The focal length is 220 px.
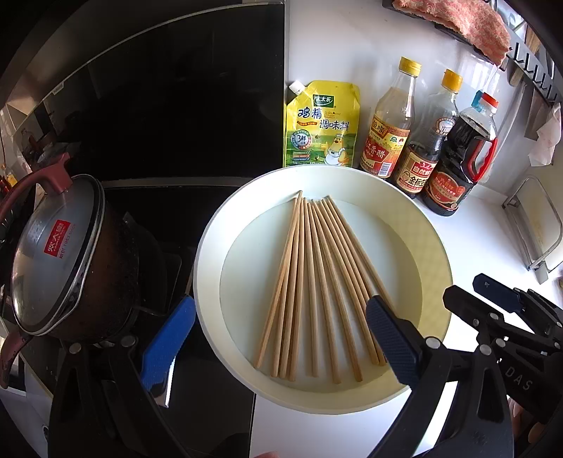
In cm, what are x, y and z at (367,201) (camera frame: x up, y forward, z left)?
(5.1, 30.2, -13.0)

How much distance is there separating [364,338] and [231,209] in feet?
0.71

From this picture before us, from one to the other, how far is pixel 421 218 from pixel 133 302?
14.49 inches

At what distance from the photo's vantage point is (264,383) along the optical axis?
0.543ft

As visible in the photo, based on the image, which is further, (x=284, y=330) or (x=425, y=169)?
(x=425, y=169)

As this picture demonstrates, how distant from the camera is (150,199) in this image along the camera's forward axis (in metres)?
0.35

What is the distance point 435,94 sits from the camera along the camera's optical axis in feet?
0.69

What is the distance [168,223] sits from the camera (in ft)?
1.06

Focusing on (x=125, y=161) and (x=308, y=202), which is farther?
(x=125, y=161)

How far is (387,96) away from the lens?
9.52 inches

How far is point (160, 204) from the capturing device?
347mm

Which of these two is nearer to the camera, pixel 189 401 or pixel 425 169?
pixel 189 401

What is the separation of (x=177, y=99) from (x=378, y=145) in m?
0.32

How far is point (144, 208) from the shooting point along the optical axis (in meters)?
0.34

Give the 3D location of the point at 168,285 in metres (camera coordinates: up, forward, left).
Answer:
(-0.068, 0.261, 0.154)

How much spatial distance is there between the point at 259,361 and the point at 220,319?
62 millimetres

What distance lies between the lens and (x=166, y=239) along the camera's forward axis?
0.30 meters
